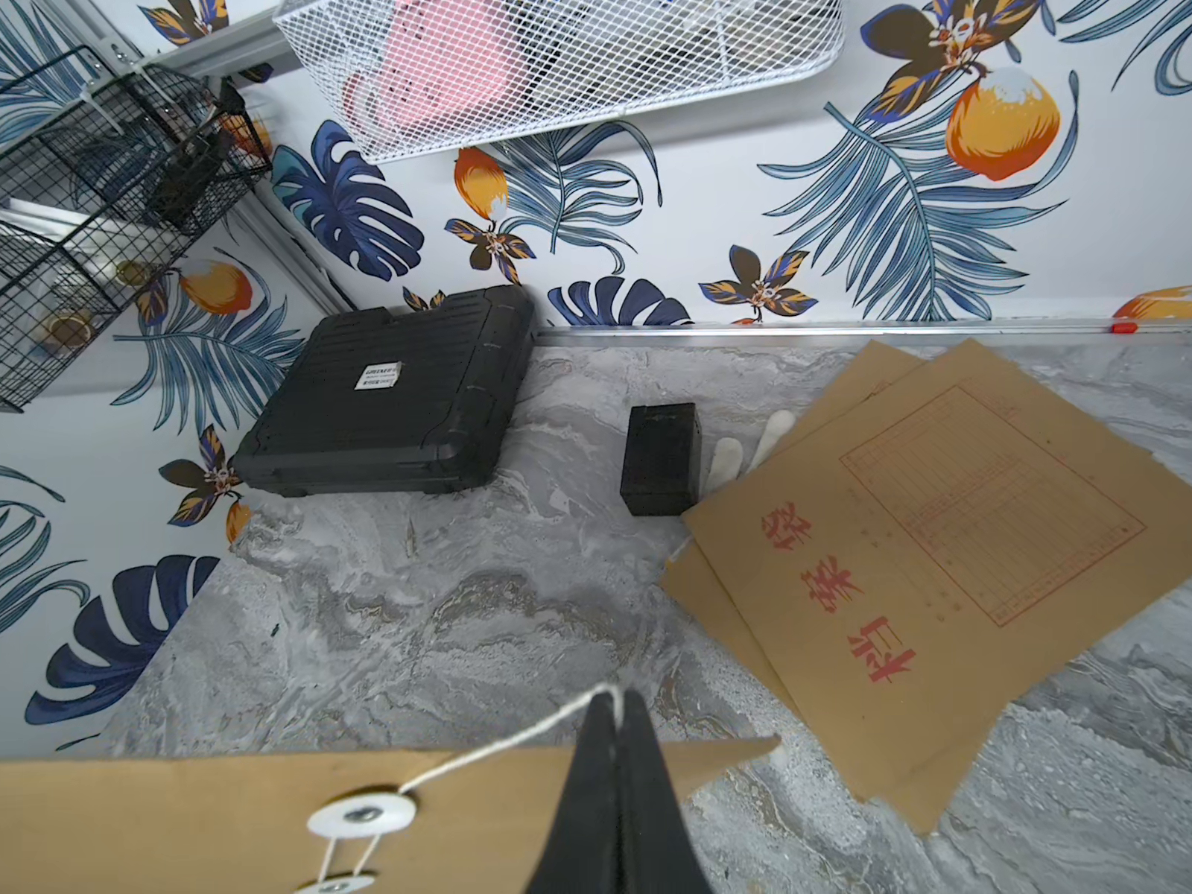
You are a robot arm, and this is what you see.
the small black box width across:
7.8 centimeters
depth of the small black box:
50.1 centimeters
the small black box overall length:
11.0 centimeters
